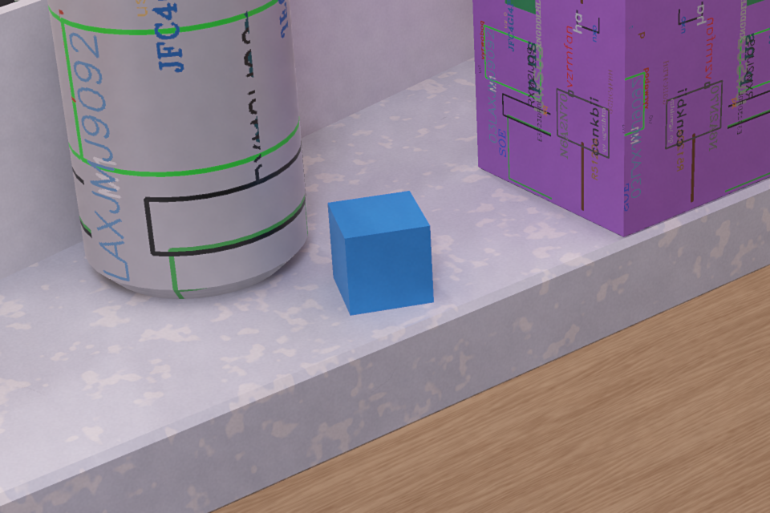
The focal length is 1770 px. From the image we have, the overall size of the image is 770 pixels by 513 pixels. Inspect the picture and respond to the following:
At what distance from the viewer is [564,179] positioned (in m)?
0.516

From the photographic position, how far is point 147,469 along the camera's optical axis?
42.6 centimetres

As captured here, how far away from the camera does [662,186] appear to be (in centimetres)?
50.5

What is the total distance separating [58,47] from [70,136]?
0.026m

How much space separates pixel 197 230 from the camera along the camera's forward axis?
469mm

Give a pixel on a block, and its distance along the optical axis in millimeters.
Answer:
(381, 252), 465 millimeters

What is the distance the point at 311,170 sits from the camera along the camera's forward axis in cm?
55.7

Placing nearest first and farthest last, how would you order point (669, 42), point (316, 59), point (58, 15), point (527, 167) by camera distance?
point (58, 15) < point (669, 42) < point (527, 167) < point (316, 59)

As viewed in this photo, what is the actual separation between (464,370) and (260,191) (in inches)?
2.90

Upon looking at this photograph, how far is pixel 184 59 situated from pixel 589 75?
0.117m

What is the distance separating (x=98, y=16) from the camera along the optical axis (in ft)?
1.459

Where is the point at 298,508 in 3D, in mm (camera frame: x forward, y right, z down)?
(1892, -92, 270)

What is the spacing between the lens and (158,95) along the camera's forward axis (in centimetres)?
45.1

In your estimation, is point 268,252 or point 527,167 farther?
point 527,167

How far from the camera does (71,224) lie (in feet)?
1.692

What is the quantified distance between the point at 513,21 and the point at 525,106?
0.026m

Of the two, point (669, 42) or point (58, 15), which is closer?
point (58, 15)

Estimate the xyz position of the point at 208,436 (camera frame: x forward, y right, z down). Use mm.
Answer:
(434, -43, 44)
